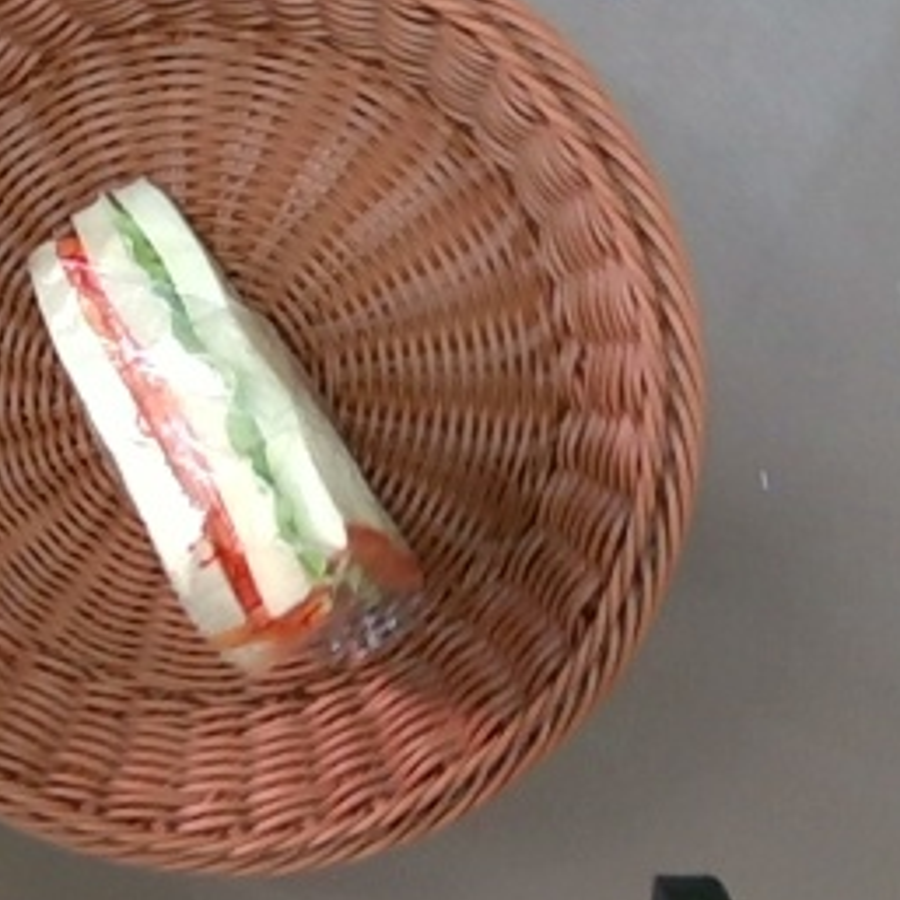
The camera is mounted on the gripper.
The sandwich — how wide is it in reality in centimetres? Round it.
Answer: 6
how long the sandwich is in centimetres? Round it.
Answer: 16
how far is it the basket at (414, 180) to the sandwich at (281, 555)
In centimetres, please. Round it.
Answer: 14
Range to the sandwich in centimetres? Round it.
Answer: 33
